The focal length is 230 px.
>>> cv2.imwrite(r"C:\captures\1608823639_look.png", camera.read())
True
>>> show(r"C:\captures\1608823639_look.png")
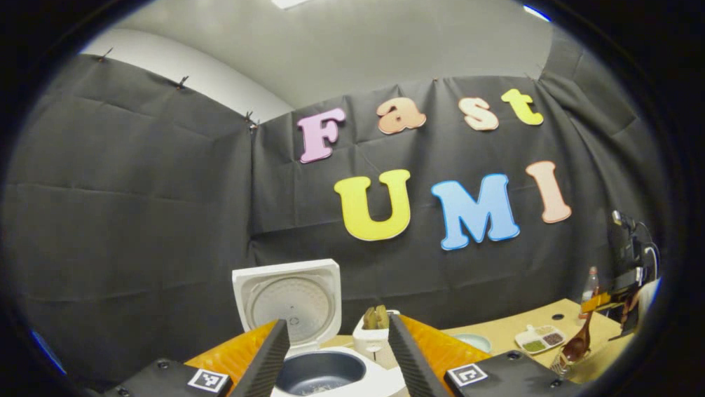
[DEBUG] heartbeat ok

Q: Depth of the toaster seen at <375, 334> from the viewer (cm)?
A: 53.9 cm
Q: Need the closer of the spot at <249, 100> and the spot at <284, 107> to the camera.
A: The spot at <249, 100>
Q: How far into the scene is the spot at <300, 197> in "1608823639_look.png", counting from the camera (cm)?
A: 115.2 cm
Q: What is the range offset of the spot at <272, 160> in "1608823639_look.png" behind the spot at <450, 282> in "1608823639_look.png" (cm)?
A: 47.2 cm
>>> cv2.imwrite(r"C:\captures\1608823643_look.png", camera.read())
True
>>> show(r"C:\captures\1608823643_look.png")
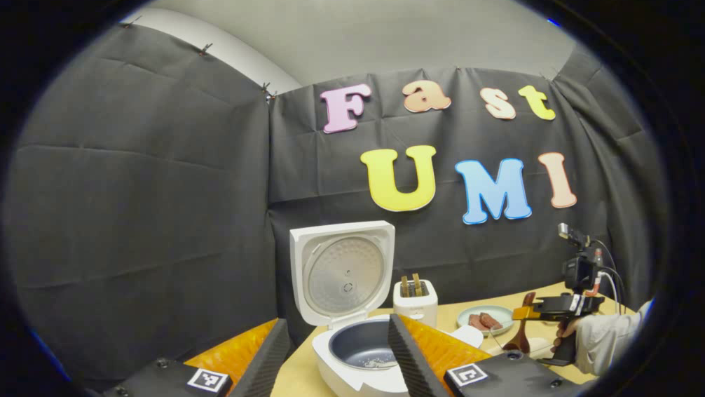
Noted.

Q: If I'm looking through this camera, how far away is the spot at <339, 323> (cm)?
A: 46.4 cm
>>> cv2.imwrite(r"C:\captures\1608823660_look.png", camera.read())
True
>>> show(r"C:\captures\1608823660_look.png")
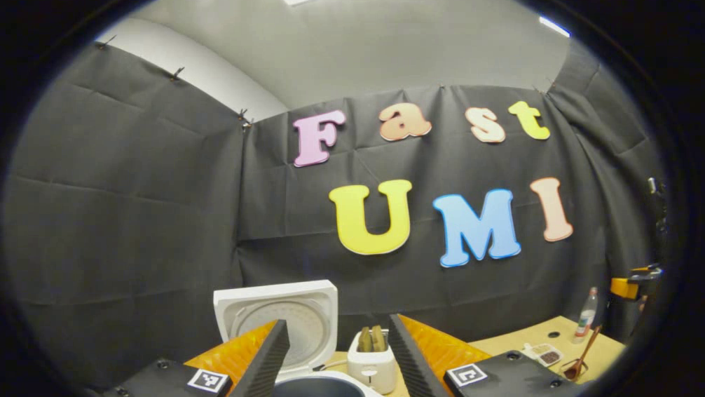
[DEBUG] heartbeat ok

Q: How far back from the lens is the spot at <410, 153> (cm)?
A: 100.8 cm
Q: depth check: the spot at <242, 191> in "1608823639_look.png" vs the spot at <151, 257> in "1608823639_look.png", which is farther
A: The spot at <242, 191> in "1608823639_look.png"
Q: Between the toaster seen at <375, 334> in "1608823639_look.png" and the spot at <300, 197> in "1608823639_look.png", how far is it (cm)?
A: 83.8 cm
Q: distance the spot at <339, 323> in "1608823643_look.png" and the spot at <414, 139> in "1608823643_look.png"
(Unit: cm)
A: 96.6 cm
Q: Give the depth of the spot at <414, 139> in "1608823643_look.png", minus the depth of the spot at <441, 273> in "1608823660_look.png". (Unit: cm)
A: 26.9 cm
